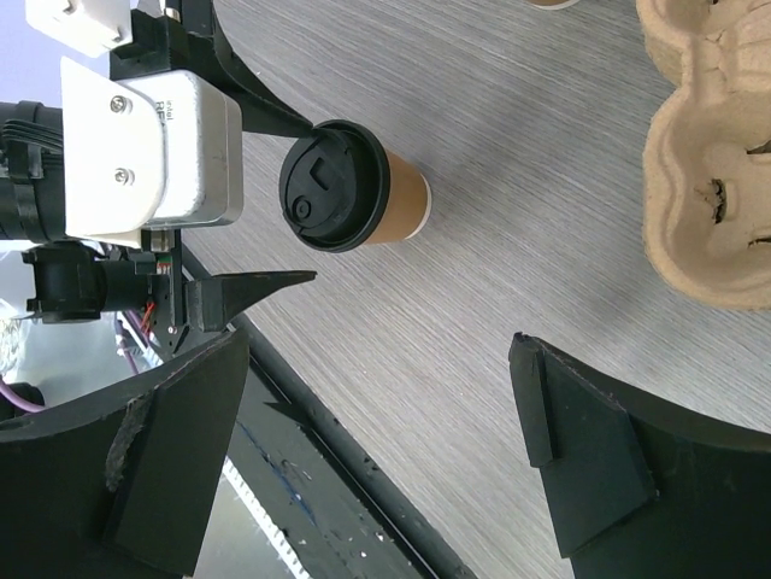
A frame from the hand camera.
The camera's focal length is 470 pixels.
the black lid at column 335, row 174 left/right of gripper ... left
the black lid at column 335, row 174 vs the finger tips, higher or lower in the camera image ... higher
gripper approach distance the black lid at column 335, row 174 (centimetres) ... 16.7
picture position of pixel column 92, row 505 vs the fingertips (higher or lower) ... lower
